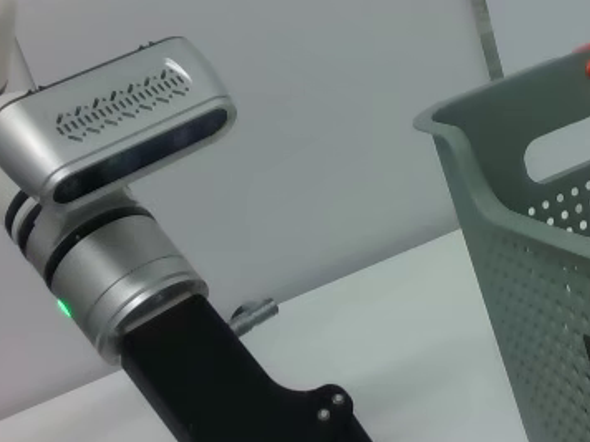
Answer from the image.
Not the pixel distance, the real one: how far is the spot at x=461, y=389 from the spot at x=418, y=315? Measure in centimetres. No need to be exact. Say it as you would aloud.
Fourteen centimetres
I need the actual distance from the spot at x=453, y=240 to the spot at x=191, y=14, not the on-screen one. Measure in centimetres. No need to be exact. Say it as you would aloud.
Thirty-one centimetres
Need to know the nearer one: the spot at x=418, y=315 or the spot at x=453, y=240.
The spot at x=418, y=315
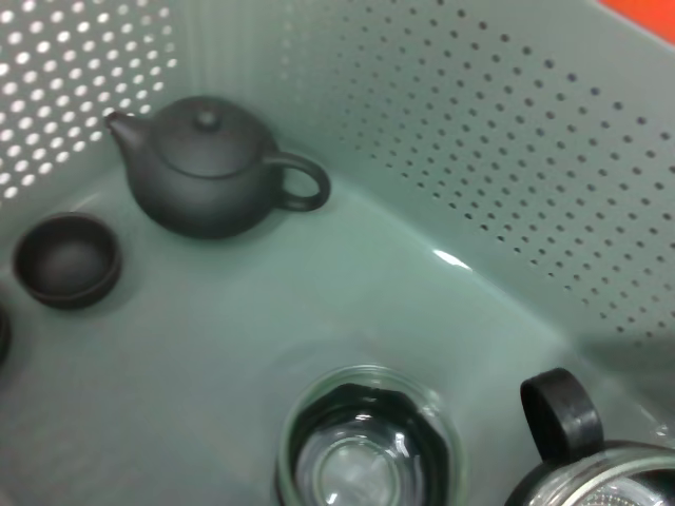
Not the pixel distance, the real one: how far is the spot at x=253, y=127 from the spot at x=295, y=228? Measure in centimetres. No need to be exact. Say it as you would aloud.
Six centimetres
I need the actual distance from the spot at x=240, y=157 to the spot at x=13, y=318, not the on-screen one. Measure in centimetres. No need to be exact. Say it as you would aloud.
Thirteen centimetres
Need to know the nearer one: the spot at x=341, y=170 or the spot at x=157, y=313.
The spot at x=157, y=313
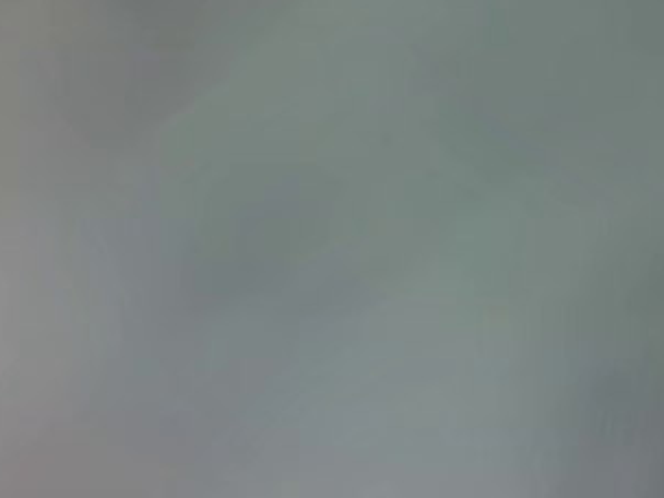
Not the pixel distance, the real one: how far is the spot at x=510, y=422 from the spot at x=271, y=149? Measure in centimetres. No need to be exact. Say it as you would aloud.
Six centimetres
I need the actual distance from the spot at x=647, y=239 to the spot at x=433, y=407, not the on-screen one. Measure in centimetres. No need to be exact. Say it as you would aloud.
Four centimetres
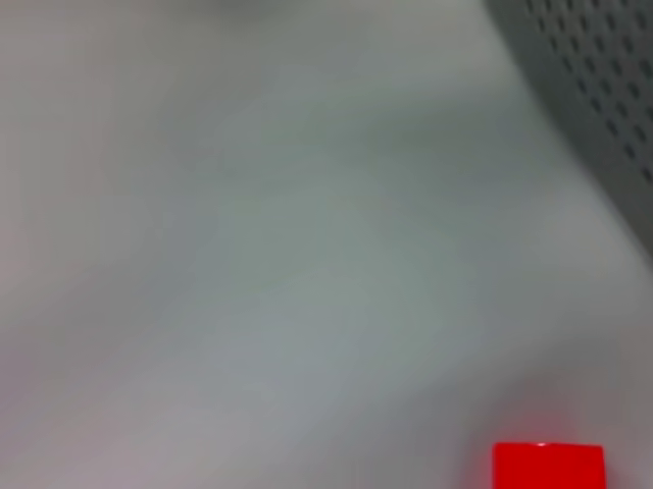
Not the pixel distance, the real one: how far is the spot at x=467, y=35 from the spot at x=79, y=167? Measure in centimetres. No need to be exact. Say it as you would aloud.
Nineteen centimetres
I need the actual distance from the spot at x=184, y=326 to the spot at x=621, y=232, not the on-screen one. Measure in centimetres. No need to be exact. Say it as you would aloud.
Eighteen centimetres
